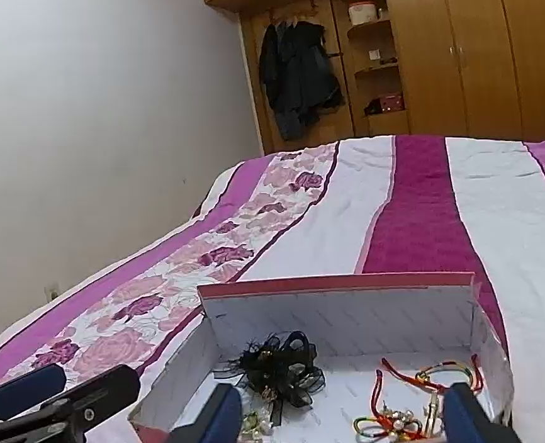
How much more depth does the point at column 43, row 353 have than the point at column 123, row 413?
=> 17.3 centimeters
Which has more distance from the camera: the point at column 153, row 394 or the point at column 265, row 181?
=> the point at column 265, row 181
What is the depth value of the point at column 201, row 358?
=> 37.1 centimeters
Does the point at column 108, row 24 fall at a range of less than 90 centimeters from the camera? (Y/N)
=> N
The point at column 302, row 158 is how far from the camera?
=> 138.2 centimeters
